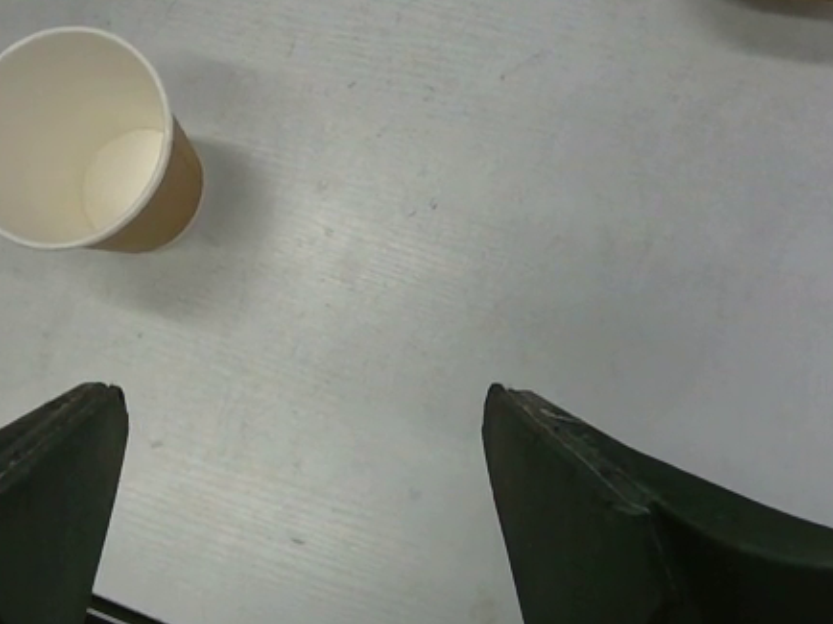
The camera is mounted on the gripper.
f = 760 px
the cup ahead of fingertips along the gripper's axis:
7.8 inches
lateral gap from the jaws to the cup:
Left: 4.3 inches
